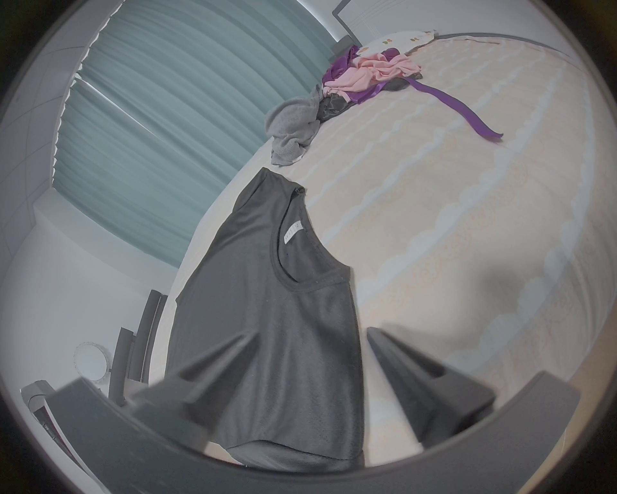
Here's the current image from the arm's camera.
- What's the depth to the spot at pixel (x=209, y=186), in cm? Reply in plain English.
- 152.6 cm, roughly.
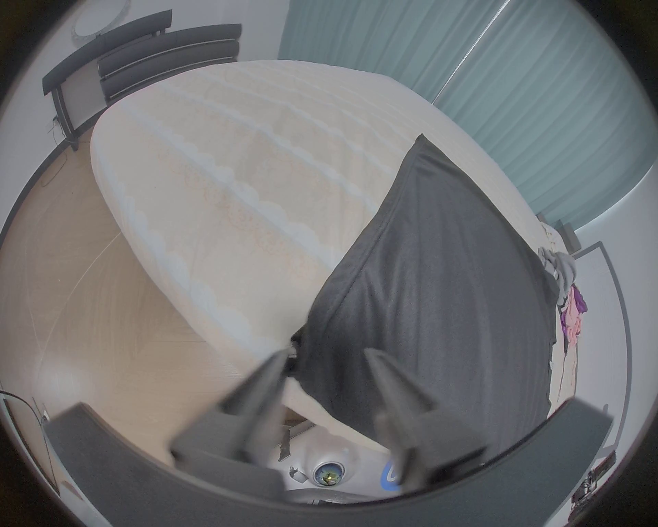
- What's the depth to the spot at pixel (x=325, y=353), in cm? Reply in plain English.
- 11.2 cm, roughly.
